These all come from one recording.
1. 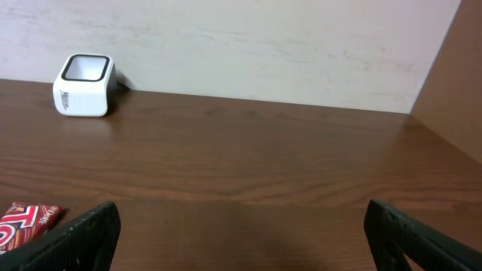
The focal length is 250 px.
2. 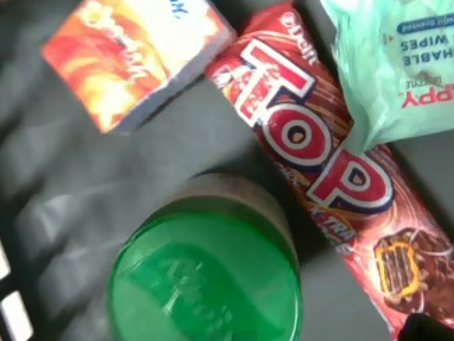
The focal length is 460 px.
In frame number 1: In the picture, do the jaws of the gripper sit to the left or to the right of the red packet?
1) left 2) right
2) right
